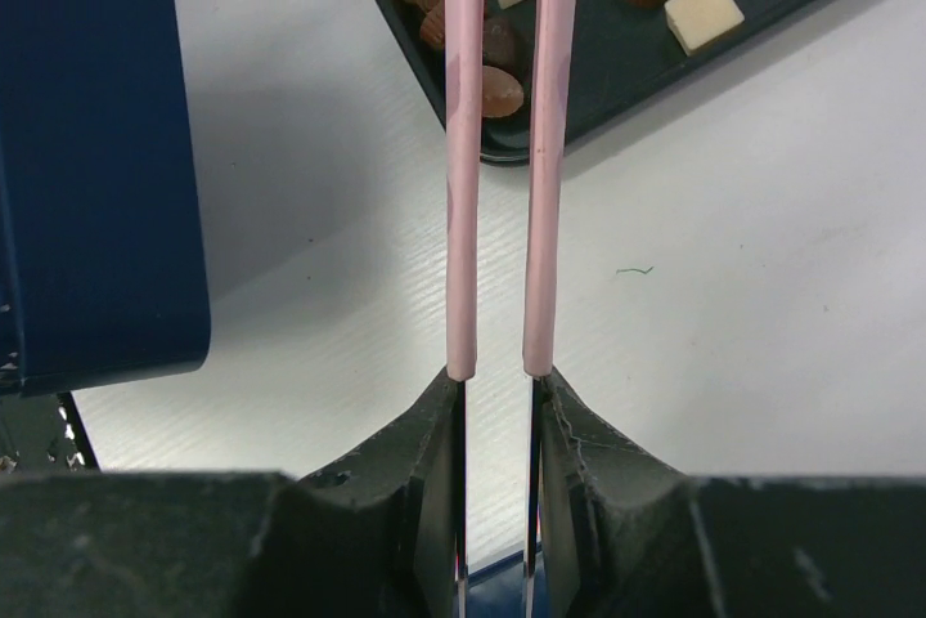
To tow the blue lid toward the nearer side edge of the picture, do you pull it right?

No.

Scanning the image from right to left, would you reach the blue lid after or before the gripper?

After.

